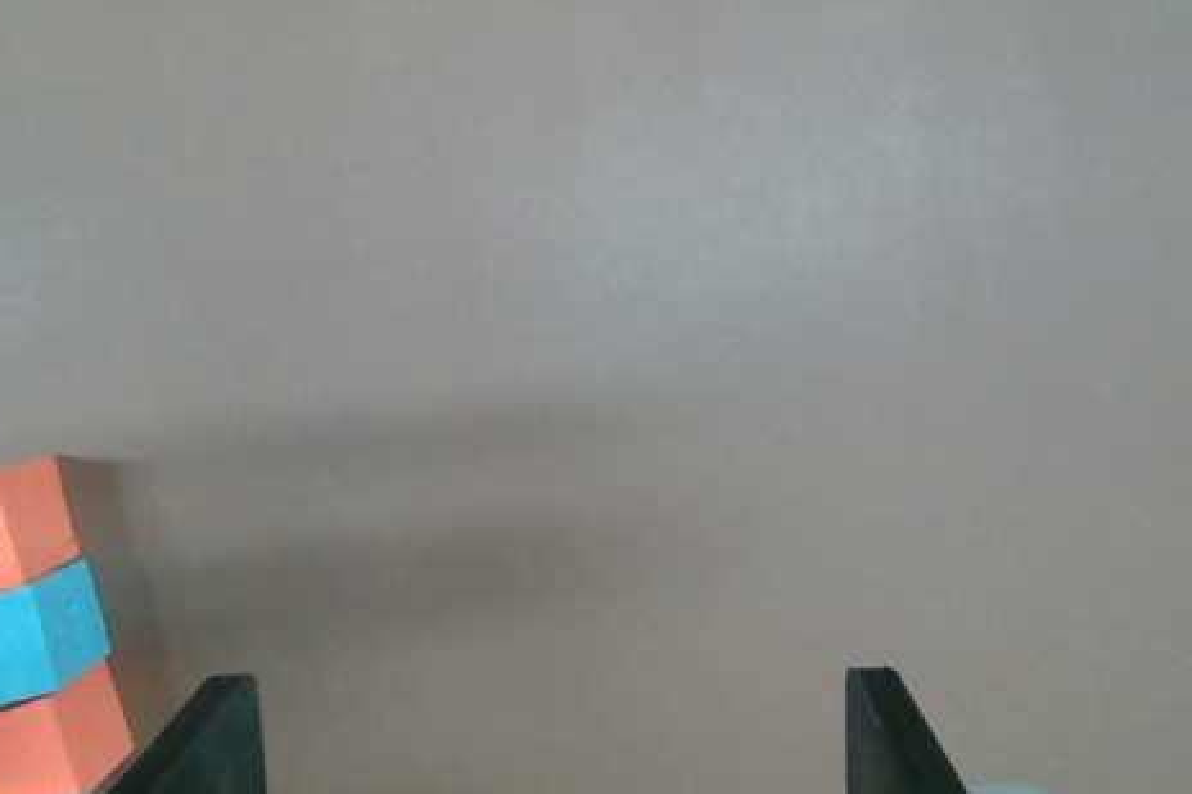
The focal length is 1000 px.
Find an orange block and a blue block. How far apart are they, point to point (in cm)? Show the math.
Orange block: pixel (32, 756), depth ≈ 52.1 cm
Blue block: pixel (8, 648), depth ≈ 52.0 cm
Gap across the image ≈ 5.9 cm
Depth gap = 52.1 - 52.0 = 0.1 cm
Total distance = sqrt(gap across the image^2 + depth gap^2) = sqrt(5.9^2 + 0.1^2) = 5.9 cm
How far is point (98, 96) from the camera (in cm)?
57.2
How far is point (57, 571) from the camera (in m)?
0.548
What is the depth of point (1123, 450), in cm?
59.0
